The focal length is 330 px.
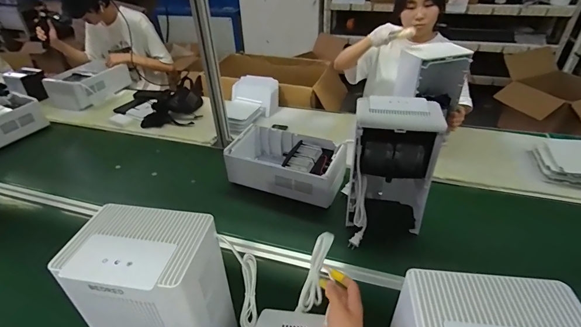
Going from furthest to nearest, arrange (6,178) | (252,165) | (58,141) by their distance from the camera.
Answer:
(58,141) > (6,178) > (252,165)

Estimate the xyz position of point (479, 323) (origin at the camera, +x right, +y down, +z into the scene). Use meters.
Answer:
(0.209, 0.177, 0.364)

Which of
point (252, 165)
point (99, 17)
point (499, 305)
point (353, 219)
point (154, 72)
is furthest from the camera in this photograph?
point (154, 72)

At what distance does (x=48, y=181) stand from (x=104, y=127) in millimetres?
308

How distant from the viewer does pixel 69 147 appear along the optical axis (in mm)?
1329

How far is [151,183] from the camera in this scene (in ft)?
4.241

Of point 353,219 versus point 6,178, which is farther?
point 6,178

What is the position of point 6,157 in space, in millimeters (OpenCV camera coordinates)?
(-1132, -24, 1306)

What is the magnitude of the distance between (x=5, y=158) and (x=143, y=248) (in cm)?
126.0

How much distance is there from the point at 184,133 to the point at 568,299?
50.95 inches

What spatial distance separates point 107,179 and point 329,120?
93.1cm

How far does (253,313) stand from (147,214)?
25.6 cm

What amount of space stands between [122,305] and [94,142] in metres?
1.006

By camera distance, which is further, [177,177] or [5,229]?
[177,177]

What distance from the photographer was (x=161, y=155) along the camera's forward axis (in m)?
1.320

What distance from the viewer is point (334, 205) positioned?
1001 millimetres

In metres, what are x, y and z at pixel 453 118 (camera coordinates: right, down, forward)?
(0.586, -0.161, 1.181)

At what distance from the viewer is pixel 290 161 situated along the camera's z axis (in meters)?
1.041

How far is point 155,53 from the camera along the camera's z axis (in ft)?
5.715

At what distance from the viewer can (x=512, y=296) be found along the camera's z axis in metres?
0.393

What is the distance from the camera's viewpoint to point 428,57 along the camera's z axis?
1043 millimetres

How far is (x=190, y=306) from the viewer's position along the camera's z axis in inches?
18.57

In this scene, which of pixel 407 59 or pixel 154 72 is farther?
pixel 154 72
